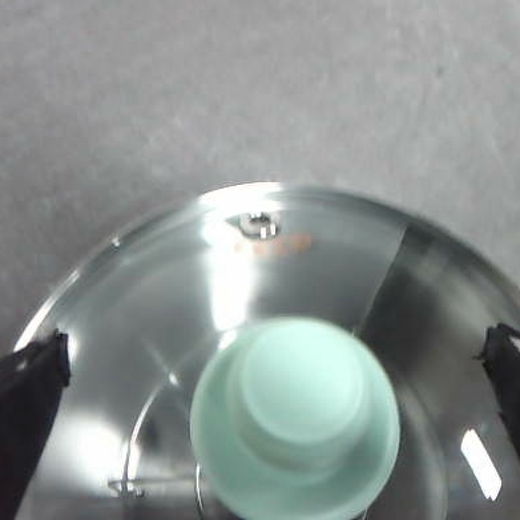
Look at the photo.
**how much to nudge the hand left or right for the mint-green knob at (297, 416)
Measure in cm. Use signs: + is left.**
-0.3

